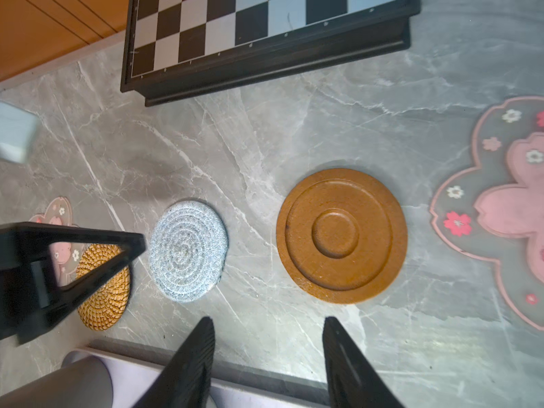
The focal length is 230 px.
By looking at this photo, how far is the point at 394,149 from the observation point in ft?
0.66

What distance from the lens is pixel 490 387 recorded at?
0.17 m

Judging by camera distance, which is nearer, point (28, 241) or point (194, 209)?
point (28, 241)

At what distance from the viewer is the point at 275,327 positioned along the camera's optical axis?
22.3 centimetres

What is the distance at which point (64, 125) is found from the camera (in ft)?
1.22

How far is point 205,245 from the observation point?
250mm

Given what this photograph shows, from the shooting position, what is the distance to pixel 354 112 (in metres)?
0.21

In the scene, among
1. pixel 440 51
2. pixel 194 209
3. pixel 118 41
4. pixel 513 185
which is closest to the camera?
pixel 513 185

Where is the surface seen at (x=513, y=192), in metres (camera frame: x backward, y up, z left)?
(-0.171, 0.008, -0.176)

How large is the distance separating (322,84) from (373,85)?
4.7 centimetres

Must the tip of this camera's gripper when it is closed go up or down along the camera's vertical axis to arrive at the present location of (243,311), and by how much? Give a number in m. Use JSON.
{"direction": "down", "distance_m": 0.054}

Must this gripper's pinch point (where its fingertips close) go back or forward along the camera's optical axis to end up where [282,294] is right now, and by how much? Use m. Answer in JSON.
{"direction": "forward", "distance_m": 0.128}

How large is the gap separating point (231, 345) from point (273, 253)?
9.9 centimetres

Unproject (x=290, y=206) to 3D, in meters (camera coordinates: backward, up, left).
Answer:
(-0.217, -0.002, -0.017)

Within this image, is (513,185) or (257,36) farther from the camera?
(257,36)

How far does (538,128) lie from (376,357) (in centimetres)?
20.2

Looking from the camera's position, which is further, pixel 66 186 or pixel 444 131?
pixel 66 186

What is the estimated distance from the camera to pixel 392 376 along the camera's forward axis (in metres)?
0.19

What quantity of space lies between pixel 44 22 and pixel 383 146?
55.1 cm

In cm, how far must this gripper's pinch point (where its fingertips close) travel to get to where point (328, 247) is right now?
12.5

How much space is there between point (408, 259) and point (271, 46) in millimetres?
213

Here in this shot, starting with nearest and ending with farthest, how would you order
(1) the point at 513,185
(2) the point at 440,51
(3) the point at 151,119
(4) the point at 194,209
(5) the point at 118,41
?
(1) the point at 513,185 < (2) the point at 440,51 < (4) the point at 194,209 < (3) the point at 151,119 < (5) the point at 118,41

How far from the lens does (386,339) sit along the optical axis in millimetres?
191

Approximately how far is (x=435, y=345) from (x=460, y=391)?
3.0 centimetres

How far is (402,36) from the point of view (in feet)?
0.66

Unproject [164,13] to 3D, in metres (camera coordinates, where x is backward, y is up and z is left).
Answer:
(-0.262, 0.210, 0.127)

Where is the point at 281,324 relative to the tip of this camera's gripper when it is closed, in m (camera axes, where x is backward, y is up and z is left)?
(-0.126, -0.059, -0.011)
